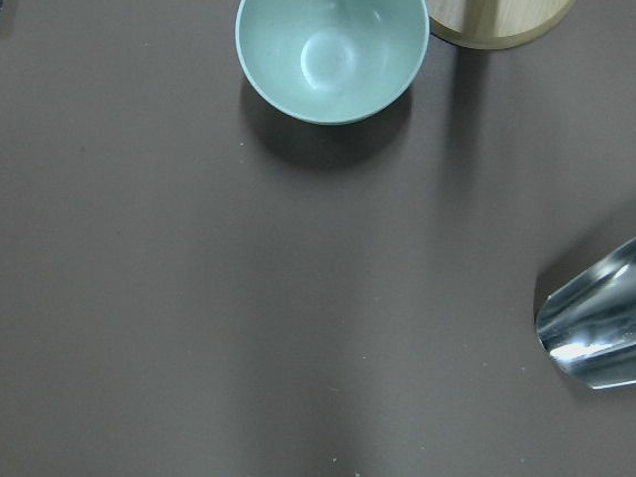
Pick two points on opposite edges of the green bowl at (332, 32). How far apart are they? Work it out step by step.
Actual size: about 13.4 cm
Opposite edges: (236, 32), (428, 32)
Size in the image = 428 - 236 = 192 px
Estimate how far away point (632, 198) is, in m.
0.383
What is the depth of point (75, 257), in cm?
41.1
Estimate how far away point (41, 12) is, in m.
0.439
